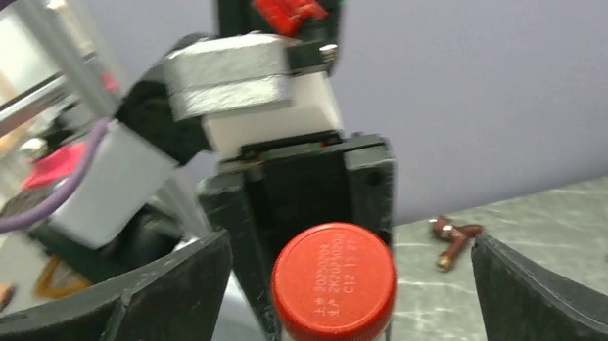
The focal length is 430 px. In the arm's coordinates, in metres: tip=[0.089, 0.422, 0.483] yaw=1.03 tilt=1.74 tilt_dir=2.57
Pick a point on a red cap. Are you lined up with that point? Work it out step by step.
Red cap: pixel (333, 274)
Going straight down, the gripper lands at: (349, 242)
Gap right in the picture ≈ -0.003 m
Gap up in the picture ≈ -0.019 m
Picture right, in the arm's axes = (cos(yaw), sin(yaw)) = (cos(1.03), sin(1.03)) = (0.515, 0.857)
Picture up, in the arm's axes = (-sin(yaw), cos(yaw)) = (-0.857, 0.515)
Move = gap right * picture right + gap up * picture up = -0.003 * (0.515, 0.857) + (-0.019) * (-0.857, 0.515) = (0.015, -0.012) m
Target = tip + move = (0.089, 0.422) + (0.015, -0.012) = (0.104, 0.410) m
Distance to move = sqrt(0.015^2 + (-0.012)^2) = 0.019 m
Lined up (within 0.02 m)? 0.019 < 0.02, so yes
